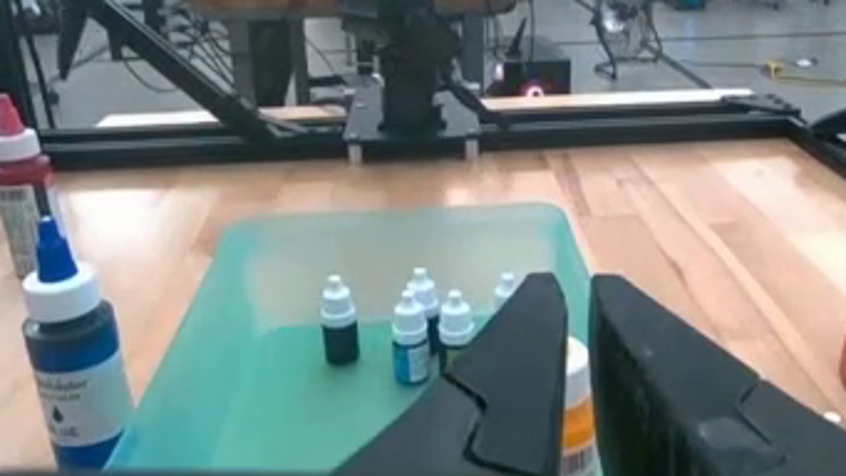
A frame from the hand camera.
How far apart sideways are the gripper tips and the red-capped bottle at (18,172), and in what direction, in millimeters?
239 mm left
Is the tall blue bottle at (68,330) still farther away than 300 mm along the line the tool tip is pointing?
Nope
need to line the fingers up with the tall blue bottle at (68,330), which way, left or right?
Left
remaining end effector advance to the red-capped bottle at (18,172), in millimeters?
265 mm
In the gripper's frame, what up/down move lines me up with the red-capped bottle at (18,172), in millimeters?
65 mm down
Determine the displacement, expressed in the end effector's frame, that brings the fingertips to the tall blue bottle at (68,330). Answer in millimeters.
161 mm left / 86 mm down / 150 mm forward
